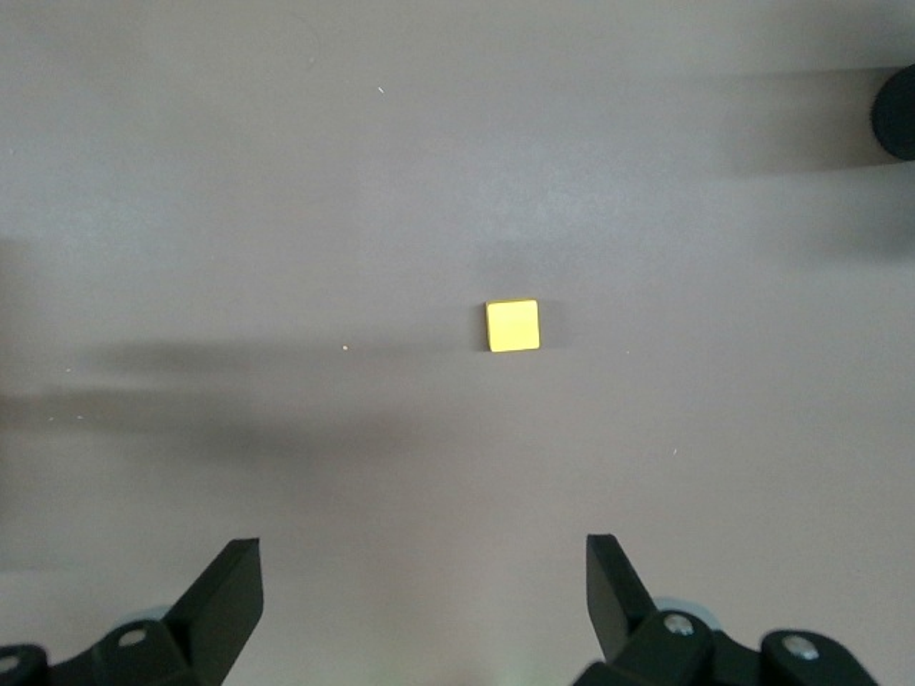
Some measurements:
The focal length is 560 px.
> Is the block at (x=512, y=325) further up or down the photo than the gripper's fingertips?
Up.
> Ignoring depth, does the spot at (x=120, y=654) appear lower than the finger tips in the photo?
Yes.
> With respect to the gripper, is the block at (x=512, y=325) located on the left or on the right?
Right.
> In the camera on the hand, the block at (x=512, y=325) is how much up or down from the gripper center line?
Up: 33 mm.
